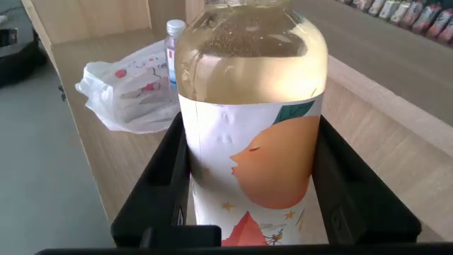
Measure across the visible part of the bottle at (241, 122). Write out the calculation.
Physical span: about 5.5 cm
Edge pixels: (183, 122), (318, 122)
Span in the image = 318 - 183 = 135 px
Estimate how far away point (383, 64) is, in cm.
27.4
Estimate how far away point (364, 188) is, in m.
0.07
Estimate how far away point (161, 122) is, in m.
0.50
